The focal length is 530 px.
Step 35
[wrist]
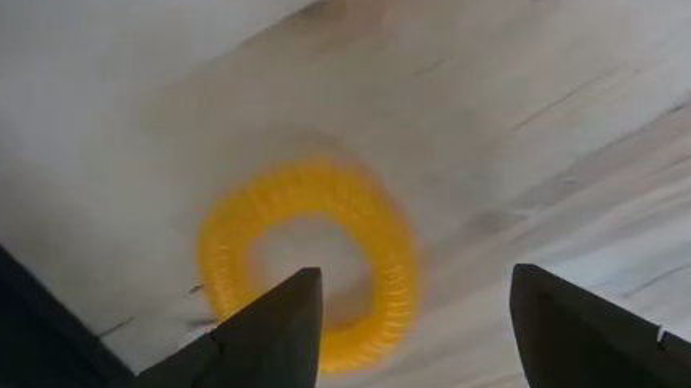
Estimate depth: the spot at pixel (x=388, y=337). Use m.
0.126
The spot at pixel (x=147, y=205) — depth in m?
0.112
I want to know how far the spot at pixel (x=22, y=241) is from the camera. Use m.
0.117
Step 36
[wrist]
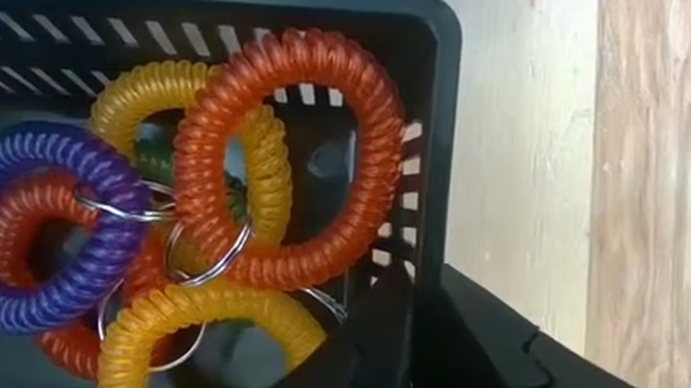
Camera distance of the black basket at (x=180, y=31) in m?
0.105
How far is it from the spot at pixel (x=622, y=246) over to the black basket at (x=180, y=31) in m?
0.127
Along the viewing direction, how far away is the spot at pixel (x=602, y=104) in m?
0.146
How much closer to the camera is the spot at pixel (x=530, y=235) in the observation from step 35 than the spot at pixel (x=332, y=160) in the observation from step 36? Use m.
0.026
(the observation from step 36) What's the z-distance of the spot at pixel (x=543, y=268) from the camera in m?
0.144
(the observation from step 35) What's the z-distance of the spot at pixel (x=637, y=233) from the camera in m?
0.114
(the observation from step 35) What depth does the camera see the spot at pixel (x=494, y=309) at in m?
0.125
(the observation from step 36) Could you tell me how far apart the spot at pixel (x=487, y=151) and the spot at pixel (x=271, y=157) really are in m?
0.063
